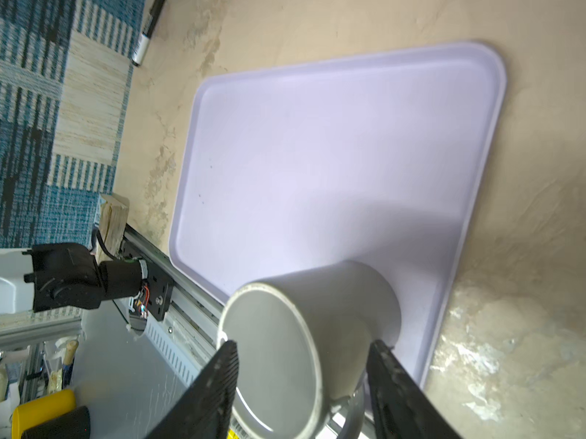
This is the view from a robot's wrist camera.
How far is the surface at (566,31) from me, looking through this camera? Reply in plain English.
144 millimeters, roughly.
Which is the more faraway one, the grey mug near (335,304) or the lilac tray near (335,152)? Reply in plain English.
The lilac tray is further.
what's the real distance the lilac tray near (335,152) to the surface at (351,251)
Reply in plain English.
I'd say 90 millimeters.
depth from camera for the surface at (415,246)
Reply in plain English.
It's roughly 188 millimeters from the lens.
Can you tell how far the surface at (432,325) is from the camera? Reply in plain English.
Estimated at 176 millimeters.
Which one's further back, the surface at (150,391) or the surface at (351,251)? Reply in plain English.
The surface at (150,391).
